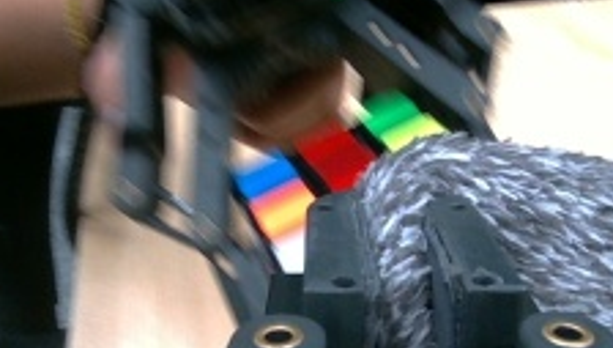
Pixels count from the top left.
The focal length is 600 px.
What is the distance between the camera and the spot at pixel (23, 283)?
Depth: 0.499 m.
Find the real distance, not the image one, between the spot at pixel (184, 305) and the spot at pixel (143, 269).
0.035 m or so.
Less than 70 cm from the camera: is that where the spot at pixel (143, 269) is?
yes
